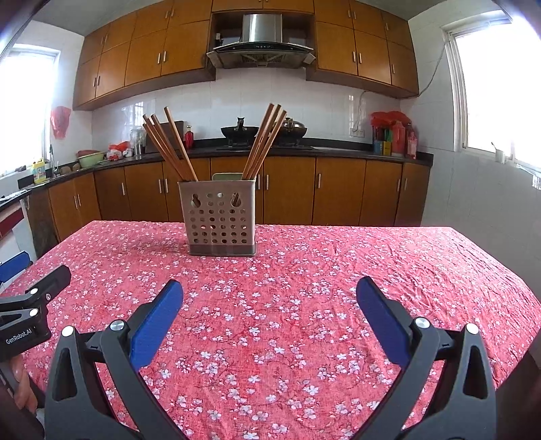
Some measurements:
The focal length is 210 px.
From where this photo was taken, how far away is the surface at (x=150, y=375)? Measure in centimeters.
14.6 cm.
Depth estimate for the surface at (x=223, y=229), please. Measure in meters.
0.367 m.
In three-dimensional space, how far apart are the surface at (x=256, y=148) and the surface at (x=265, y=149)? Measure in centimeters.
1.4 cm.
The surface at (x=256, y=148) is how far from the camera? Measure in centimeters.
30.5 cm.
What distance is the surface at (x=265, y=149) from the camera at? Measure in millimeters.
303 mm.
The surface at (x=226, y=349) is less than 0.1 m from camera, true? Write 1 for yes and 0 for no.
0
